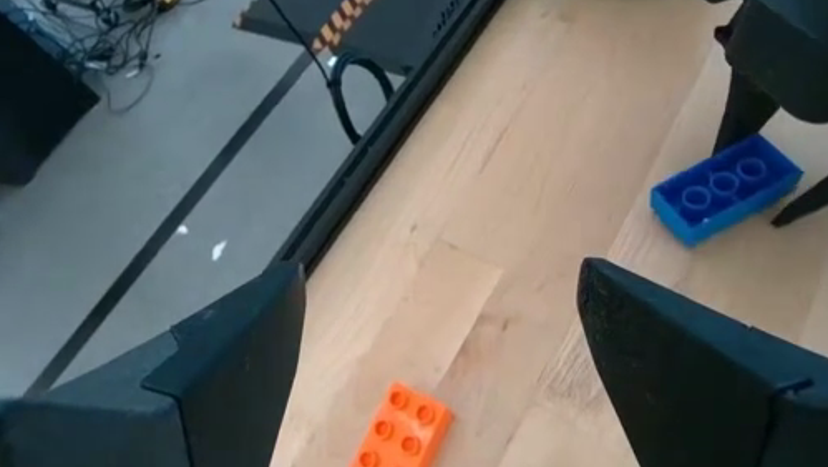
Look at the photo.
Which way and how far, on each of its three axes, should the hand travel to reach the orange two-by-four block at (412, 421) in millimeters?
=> 4 millimetres to the left / 140 millimetres down / 115 millimetres forward
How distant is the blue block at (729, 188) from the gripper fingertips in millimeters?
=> 236 millimetres
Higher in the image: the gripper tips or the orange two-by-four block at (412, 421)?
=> the gripper tips
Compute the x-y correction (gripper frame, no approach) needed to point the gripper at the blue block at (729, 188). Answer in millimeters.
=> 162 millimetres to the right / 36 millimetres down
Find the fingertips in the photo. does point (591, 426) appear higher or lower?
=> lower
